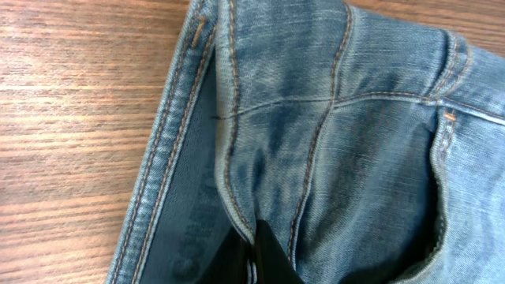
[request] How far to the side of the end effector does the jeans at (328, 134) lie? Reply in plain English.
[reply] The side offset from the fingertips to the jeans works out to 31mm right.
[request] Compute the distance along the gripper's forward axis from the finger tips to the jeans. Reply in plain English.
[reply] Projected onto the approach axis, the distance from the fingertips to the jeans comes to 23mm.
